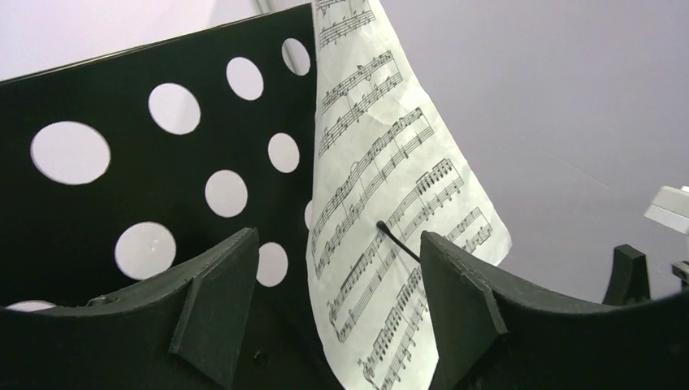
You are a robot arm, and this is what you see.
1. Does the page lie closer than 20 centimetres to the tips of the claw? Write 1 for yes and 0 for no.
1
